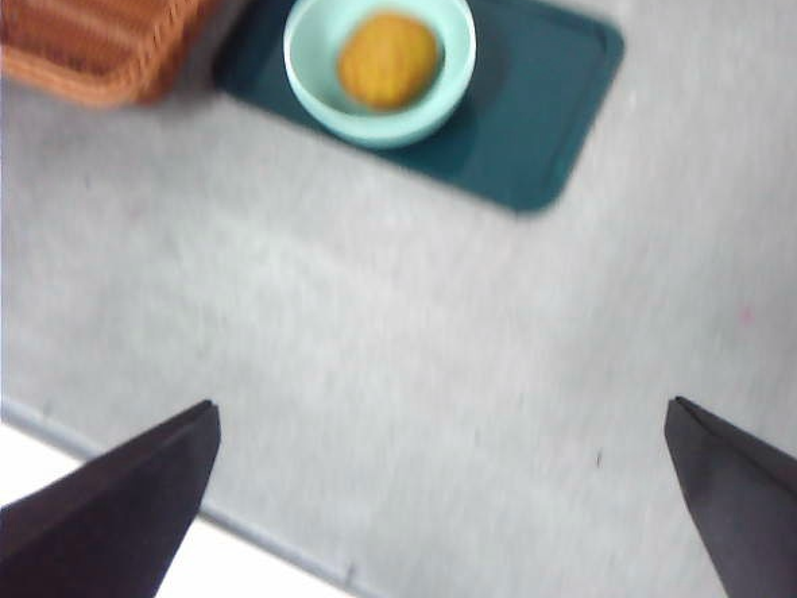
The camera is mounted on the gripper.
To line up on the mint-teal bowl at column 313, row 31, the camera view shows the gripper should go up.
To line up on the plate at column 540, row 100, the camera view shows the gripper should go up.
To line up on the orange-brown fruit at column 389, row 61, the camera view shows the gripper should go up.
